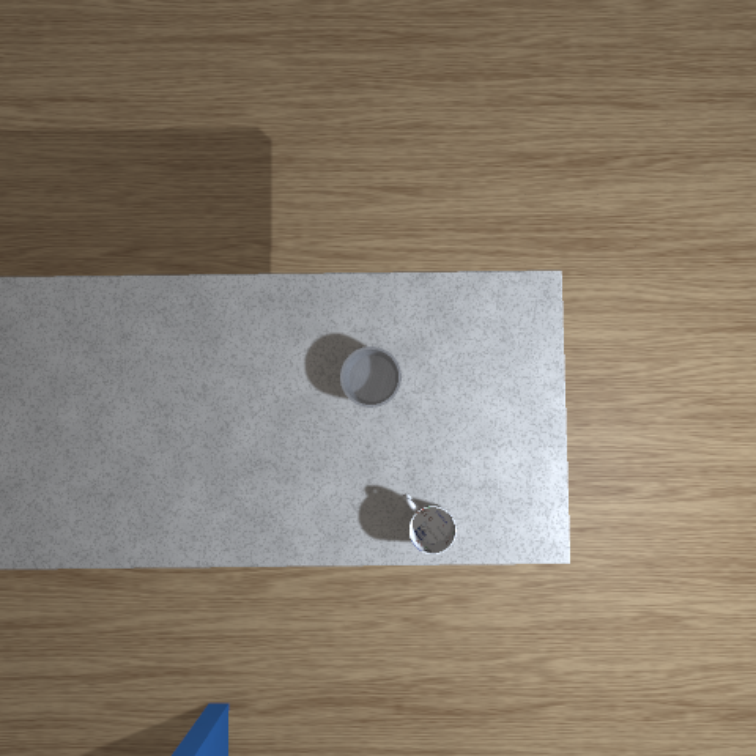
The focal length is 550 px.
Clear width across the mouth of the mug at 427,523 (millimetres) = 78
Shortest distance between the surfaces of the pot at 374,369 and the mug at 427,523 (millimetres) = 162
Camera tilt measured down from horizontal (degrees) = 84
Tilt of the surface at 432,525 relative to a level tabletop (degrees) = 0
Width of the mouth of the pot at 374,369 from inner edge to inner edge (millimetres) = 100
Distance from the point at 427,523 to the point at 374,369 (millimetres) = 298
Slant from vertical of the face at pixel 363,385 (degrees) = 89
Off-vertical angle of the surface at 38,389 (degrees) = 90
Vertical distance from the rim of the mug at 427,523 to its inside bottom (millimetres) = 56
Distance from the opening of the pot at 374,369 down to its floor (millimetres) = 37
